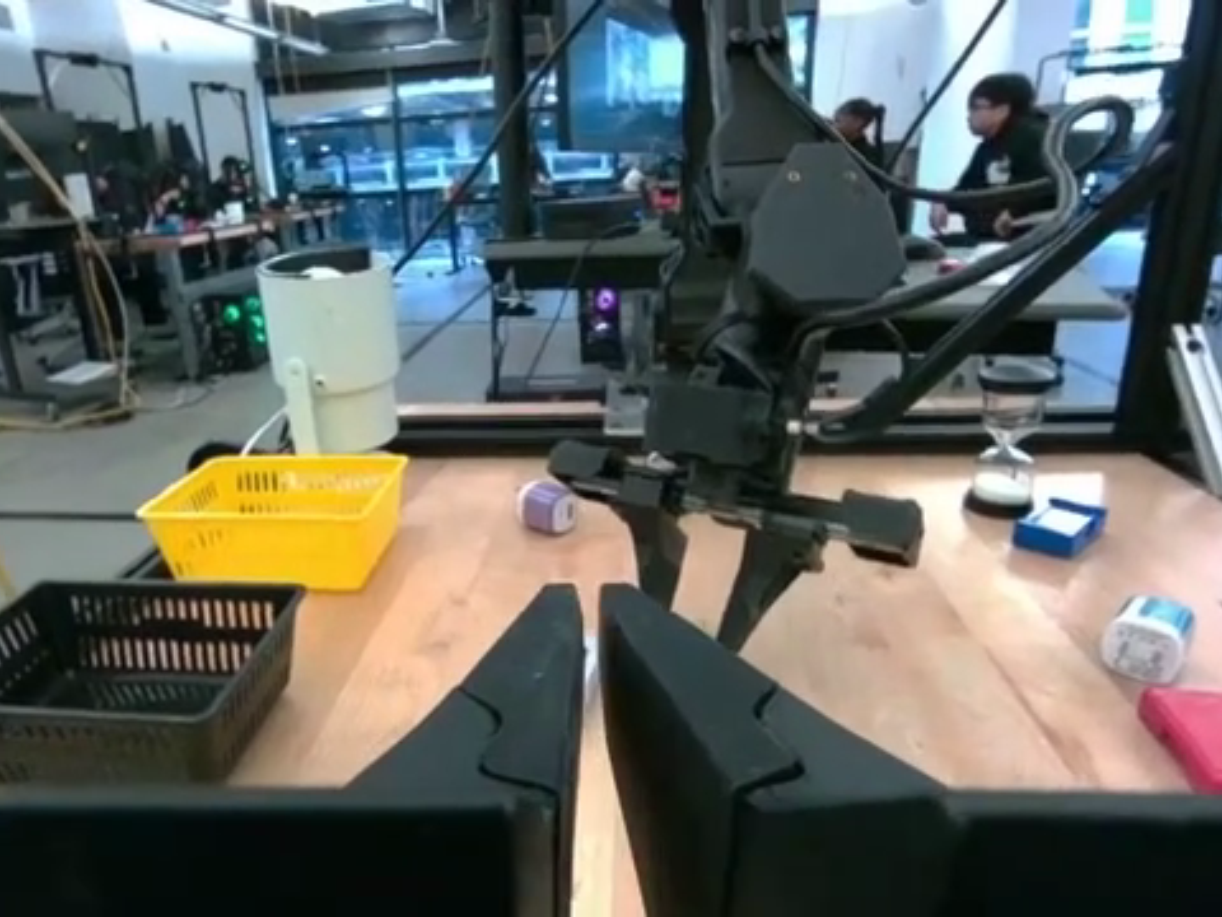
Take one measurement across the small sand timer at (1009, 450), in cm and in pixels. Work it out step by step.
Physical size ≈ 10.6 cm
Edges: (1003, 518), (1019, 363)
Size in the image = √((1019 - 1003)² + (518 - 363)²) = 156 px
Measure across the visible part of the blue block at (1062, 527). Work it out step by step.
Physical size ≈ 4.8 cm
Edges: (1025, 519), (1099, 536)
Size in the image = √((1099 - 1025)² + (536 - 519)²) = 76 px
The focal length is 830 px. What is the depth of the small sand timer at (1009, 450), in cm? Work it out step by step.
Distance = focal length · physical size / size in the image = 830 · 10.6 / 156 = 56.4 cm
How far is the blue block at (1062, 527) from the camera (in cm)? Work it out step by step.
Distance = focal length · physical size / size in the image = 830 · 4.8 / 76 = 52.4 cm
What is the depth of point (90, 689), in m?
0.433
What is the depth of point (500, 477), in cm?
69.8
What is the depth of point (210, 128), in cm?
449.2
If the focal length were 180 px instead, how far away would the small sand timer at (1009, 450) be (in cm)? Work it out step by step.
Distance = focal length · physical size / size in the image = 180 · 10.6 / 156 = 12.2 cm
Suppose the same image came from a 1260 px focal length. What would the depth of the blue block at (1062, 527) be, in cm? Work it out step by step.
Distance = focal length · physical size / size in the image = 1260 · 4.8 / 76 = 79.6 cm
